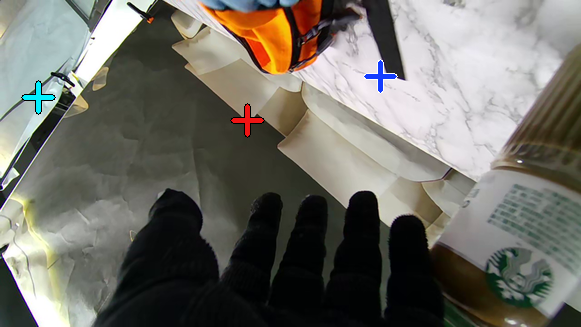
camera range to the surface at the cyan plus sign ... 114 centimetres.
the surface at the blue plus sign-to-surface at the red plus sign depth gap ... 47 centimetres.
